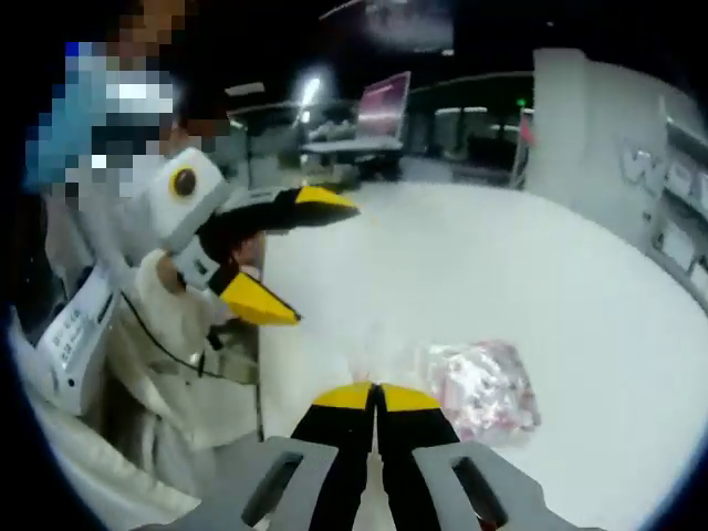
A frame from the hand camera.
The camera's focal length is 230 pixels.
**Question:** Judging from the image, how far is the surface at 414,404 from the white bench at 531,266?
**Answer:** 0.315 m

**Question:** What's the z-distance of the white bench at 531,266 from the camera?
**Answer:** 0.293 m

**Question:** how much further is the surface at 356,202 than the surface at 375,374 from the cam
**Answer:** 0.351 m

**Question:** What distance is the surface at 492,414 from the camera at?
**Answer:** 0.120 m

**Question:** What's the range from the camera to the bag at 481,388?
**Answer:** 0.139 m

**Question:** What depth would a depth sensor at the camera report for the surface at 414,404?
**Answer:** 0.085 m

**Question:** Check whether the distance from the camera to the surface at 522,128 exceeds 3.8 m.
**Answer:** No

